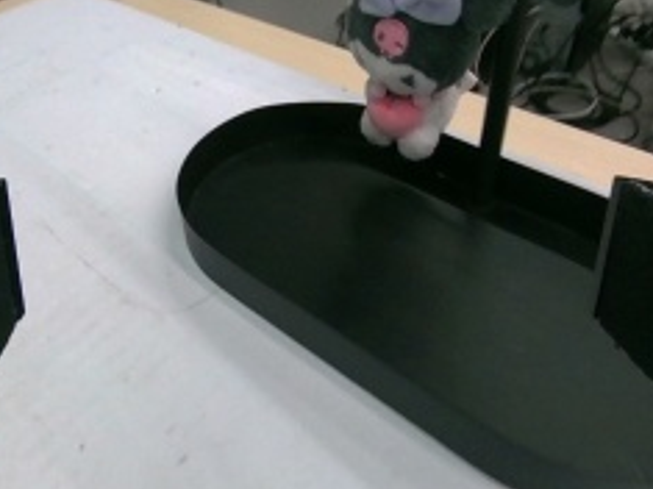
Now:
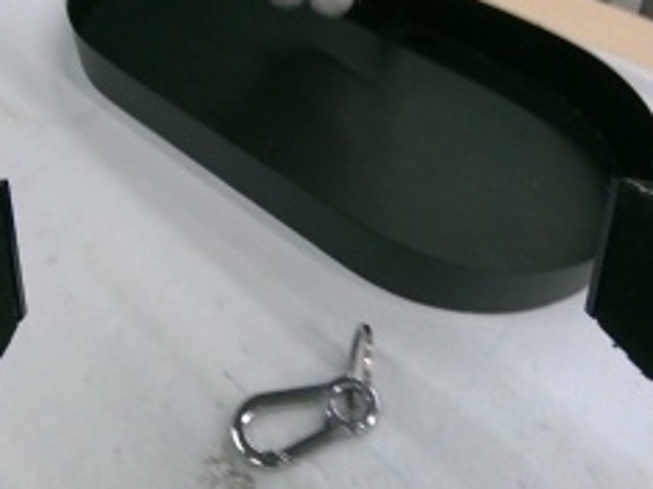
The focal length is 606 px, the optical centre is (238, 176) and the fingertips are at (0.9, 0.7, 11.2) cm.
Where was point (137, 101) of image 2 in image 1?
[243, 287]
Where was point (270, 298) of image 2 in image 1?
out of view
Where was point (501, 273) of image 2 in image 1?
[638, 483]
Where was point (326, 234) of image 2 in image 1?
[452, 435]
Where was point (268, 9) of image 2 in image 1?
[355, 189]
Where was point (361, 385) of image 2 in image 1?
out of view
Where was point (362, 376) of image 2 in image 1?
out of view
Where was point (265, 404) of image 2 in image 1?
out of view
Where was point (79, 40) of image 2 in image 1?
[185, 224]
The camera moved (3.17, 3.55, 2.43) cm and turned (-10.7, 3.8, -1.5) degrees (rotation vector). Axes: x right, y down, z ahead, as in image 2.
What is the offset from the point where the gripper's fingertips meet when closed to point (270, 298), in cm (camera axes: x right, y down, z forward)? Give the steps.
In image 1: out of view, so can't triangulate
Estimated depth: about 22.9 cm
Right of the camera = (x - centre x) * depth / focal length = (270 - 238) * 22.9 / 606 = 1.2 cm
Down from the camera = (y - centre y) * depth / focal length = (298 - 176) * 22.9 / 606 = 4.6 cm
From the fingertips = (right, down, depth) - fingertips = (1.2, 4.6, 22.9) - (0.9, 0.7, 11.2) = (0.3, 3.9, 11.7) cm
Would closing now pinch that exact spot? no
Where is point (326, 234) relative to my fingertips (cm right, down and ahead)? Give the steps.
In image 1: (452, 435)
Lens distortion: small
Corrected for the turn = (452, 435) rotated by (10.7, -3.8, 1.5) degrees = (392, 310)
Disparity in y = 310 - 234 = 76 px
Pixels from centre = 310 - 176 = 134 px
Depth = (focal length * move down - pixels from centre * move ahead) / disparity = (606 * 3.55 - 134 * 2.43) / 76 = (2151.3 - 325.62) / 76 = 1825.68 / 76 = 24.0 cm
Right of the camera = (x - centre x) * depth / focal length = (326 - 238) * 24.0 / 606 = 3.5 cm
Down from the camera = (y - centre y) * depth / focal length = (234 - 176) * 24.0 / 606 = 2.3 cm
From the fingertips = (right, down, depth) - fingertips = (3.5, 2.3, 24.0) - (0.9, 0.7, 11.2) = (2.6, 1.6, 12.8) cm
Would closing now pinch that exact spot? no
